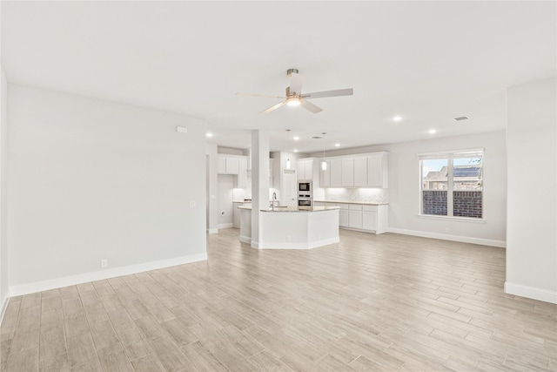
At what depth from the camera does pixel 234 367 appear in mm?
2232

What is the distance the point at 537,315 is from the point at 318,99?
12.5 ft

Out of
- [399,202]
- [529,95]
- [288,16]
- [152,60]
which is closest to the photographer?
[288,16]

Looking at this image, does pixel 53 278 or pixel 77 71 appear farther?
pixel 53 278

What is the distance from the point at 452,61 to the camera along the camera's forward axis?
300cm

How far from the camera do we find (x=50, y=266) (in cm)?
390

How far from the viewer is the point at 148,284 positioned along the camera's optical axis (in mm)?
4105

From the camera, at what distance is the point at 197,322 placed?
2963 millimetres

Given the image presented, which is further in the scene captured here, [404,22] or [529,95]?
[529,95]

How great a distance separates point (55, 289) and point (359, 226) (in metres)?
7.59

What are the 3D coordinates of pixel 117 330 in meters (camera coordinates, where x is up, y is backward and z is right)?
(-1.46, -2.81, -1.63)

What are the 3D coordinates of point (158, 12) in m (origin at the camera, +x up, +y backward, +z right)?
(1.35, -2.17, -0.93)

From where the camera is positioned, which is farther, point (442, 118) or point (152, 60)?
point (442, 118)

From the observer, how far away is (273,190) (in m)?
10.5

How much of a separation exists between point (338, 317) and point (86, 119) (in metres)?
4.43

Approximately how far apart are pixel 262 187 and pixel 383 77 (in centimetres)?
380

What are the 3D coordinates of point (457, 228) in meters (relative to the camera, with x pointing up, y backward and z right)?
(-1.14, -7.44, 4.78)

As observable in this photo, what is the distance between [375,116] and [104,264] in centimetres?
535

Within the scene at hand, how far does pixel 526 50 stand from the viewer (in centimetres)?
276

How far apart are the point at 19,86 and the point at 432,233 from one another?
926 cm

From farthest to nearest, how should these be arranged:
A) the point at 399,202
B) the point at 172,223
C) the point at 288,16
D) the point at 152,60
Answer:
the point at 399,202 > the point at 172,223 > the point at 152,60 > the point at 288,16

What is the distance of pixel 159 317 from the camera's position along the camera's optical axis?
3086 mm

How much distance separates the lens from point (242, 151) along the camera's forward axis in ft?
33.2
